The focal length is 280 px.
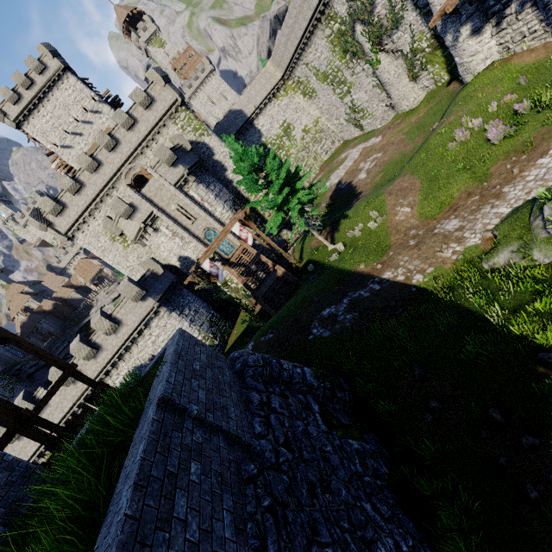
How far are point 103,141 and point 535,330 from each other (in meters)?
36.9

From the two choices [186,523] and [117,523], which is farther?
[186,523]

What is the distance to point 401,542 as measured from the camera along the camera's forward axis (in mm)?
4926

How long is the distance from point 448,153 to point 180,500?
66.9ft

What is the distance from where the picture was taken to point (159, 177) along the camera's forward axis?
28.3 metres

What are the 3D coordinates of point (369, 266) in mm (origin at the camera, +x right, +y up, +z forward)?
(5536, 587, 16328)

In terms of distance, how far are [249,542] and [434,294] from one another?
10525 mm

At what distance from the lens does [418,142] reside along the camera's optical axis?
23.7 m

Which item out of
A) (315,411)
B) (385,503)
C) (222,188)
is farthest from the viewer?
(222,188)

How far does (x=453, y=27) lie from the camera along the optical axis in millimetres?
18828

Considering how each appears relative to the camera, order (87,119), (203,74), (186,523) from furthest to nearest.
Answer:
1. (203,74)
2. (87,119)
3. (186,523)

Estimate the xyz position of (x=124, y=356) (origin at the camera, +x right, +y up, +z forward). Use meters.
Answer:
(-14.86, -7.92, 27.09)

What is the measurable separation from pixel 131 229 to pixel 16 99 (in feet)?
84.5

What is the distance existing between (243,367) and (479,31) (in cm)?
2608

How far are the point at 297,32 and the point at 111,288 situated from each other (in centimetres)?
5758

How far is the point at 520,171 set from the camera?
498 inches

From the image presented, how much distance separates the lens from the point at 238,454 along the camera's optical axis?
4.95 m

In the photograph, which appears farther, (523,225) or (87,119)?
(87,119)

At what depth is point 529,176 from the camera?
12.1 metres

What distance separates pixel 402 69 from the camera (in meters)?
27.6

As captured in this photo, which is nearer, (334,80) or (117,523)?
(117,523)

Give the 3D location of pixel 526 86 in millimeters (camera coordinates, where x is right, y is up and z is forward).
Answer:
(14135, 10680, 15570)

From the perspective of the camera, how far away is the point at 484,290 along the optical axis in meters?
9.79
